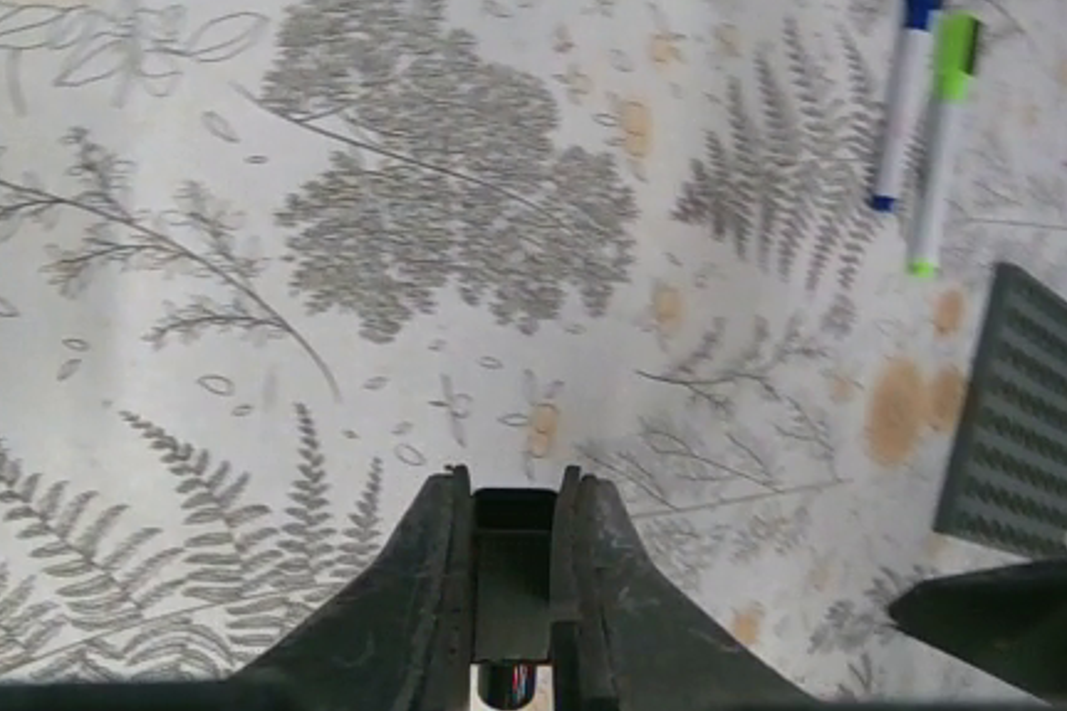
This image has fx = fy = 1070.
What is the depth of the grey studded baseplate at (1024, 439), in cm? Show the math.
True span ≈ 12.6 cm
Endpoints: (998, 548), (1059, 298)
Span in the image = √((1059 - 998)² + (548 - 298)²) = 257 px
Distance = focal length × true span / span in the image = 1070 × 12.6 / 257 = 52.5 cm
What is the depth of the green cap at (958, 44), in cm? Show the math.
True span ≈ 3.6 cm
Endpoints: (953, 101), (961, 12)
Span in the image = √((961 - 953)² + (101 - 12)²) = 89 px
Distance = focal length × true span / span in the image = 1070 × 3.6 / 89 = 43.3 cm
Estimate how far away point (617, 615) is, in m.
0.092
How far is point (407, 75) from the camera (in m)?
0.273
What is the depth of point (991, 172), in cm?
47.6
